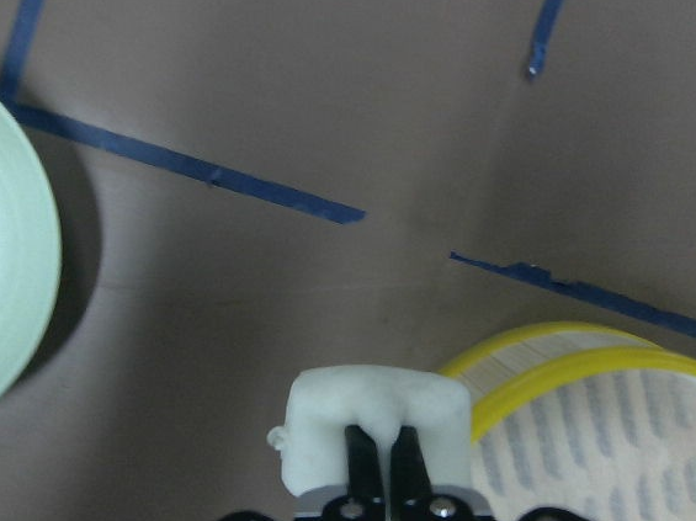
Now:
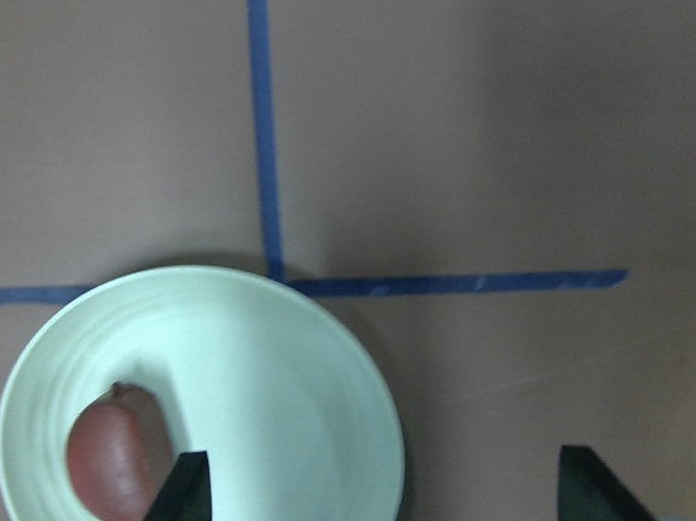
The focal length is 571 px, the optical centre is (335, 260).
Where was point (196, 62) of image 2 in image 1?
out of view
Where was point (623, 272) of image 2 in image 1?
[361, 214]
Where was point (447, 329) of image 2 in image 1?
[170, 210]
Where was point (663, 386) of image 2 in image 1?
[365, 338]
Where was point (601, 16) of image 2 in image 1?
out of view
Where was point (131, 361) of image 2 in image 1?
out of view
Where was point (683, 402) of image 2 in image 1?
[379, 360]
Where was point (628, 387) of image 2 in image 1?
[332, 328]
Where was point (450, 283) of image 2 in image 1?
[186, 164]
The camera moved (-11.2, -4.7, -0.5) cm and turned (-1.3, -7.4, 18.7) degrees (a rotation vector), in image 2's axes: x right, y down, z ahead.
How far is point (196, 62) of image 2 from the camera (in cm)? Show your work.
In image 1: out of view, so can't triangulate
Depth ~ 28.8 cm
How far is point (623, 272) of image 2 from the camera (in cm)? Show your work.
In image 1: (361, 214)
Lens distortion: small
Without the rotation = (361, 214) rotated by (1.3, 7.4, -18.7) degrees = (416, 182)
Parallax in x = 416 - 623 = -207 px
Pixels from centre = 416 - 335 = 81 px
Depth = (focal length * move right - pixels from centre * move ahead) / parallax = (571 * (-11.2) - 81 * (-0.5)) / (-207) = (-6395.2 - (-40.5)) / (-207) = -6354.7 / (-207) = 30.7 cm
